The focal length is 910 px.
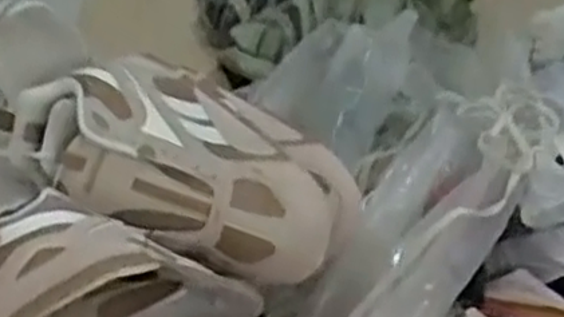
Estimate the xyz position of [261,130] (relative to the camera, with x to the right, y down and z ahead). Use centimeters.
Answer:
(-1.7, -2.4, 76.8)

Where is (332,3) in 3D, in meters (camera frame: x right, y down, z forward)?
(0.069, -0.211, 1.237)

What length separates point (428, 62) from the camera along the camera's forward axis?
1.017m

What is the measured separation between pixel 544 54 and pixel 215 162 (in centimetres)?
57.2

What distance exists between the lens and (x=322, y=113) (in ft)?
3.343

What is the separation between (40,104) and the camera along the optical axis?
733 mm

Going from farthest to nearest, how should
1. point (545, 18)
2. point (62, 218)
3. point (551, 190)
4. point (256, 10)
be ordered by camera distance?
point (256, 10) > point (545, 18) > point (551, 190) > point (62, 218)

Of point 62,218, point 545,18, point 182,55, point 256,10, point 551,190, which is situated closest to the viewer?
point 62,218

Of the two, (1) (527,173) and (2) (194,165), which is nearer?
(2) (194,165)

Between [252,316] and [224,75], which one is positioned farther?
[224,75]

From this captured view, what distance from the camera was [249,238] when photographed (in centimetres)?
71.2

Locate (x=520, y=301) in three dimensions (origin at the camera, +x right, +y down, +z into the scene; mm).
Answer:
(219, 132, 820)

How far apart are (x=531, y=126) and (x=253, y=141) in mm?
282

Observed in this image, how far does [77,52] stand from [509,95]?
0.402m

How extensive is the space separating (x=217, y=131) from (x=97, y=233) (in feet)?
0.530

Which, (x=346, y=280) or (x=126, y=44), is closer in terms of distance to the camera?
(x=346, y=280)

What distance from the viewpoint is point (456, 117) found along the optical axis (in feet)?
2.898

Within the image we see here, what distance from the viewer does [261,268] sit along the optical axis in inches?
28.42

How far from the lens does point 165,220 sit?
71.9 cm

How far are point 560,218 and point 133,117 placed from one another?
0.398m

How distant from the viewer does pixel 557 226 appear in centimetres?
83.7

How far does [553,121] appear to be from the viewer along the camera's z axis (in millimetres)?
859

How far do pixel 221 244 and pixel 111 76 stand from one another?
16.0 centimetres
